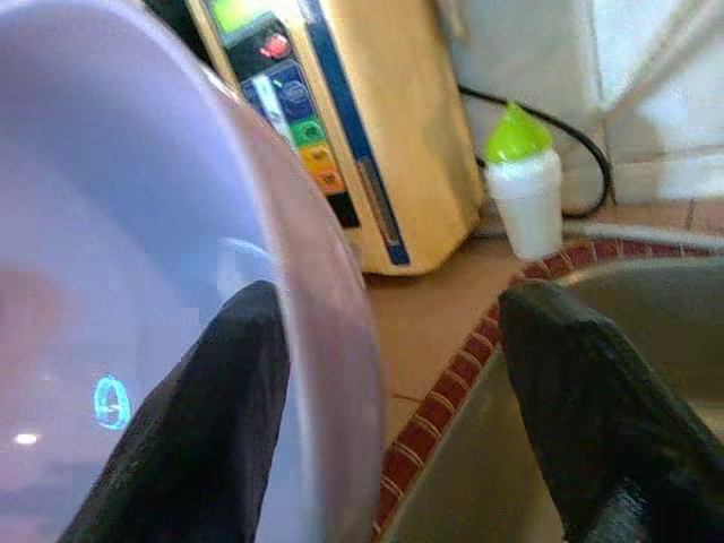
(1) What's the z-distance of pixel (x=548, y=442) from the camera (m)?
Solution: Maybe 0.081 m.
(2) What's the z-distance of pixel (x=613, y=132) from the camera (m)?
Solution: Maybe 0.359 m.
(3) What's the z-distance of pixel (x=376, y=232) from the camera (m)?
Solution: Maybe 0.344 m.
